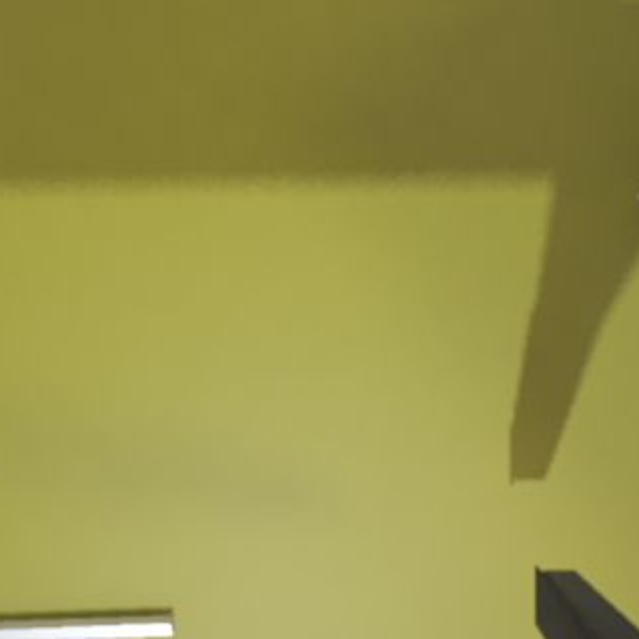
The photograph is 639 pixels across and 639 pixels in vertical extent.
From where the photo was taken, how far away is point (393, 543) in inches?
7.64

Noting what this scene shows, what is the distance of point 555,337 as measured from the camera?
189 millimetres

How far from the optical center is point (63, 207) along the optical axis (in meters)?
0.18

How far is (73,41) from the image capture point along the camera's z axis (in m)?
0.18

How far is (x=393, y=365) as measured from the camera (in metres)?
0.19

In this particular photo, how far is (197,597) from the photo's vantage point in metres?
0.19

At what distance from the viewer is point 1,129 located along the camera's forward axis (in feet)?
0.59

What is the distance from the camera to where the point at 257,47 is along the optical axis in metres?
0.18

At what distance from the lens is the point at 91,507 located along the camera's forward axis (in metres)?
0.19
